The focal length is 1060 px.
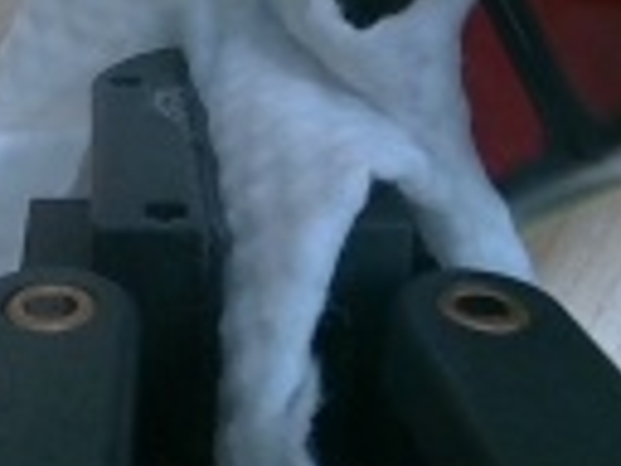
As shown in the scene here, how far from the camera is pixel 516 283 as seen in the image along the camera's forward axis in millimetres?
78

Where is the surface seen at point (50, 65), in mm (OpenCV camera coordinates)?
(-26, -16, 101)

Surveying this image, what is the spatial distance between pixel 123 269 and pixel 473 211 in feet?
0.086

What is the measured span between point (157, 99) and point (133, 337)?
0.092 ft

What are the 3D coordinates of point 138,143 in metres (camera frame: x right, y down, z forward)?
(-0.014, -0.007, 0.084)

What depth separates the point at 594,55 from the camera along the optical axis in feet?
0.224

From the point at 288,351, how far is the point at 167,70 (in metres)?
0.031

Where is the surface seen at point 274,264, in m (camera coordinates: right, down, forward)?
(-0.003, 0.002, 0.079)

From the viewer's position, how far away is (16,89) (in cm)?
10.4

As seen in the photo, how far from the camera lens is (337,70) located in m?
0.087

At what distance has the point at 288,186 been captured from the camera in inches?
3.18

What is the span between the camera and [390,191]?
8.2 cm

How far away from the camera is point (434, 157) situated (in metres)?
0.082

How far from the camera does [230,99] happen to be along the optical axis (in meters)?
0.089

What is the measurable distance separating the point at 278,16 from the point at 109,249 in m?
0.028

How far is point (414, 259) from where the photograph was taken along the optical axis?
8.2 centimetres

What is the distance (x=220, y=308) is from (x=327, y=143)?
1.5cm
